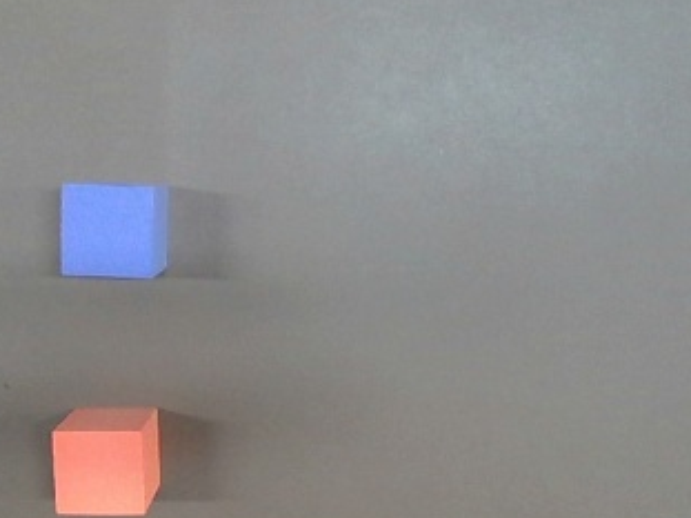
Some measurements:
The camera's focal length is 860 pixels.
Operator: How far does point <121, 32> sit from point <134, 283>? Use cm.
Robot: around 18 centimeters
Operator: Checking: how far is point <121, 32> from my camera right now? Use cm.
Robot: around 60 centimeters
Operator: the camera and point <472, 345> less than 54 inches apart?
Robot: yes
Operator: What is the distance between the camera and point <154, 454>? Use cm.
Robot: around 61 centimeters
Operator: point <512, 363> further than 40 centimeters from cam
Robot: yes
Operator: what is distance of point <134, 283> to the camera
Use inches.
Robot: around 24 inches
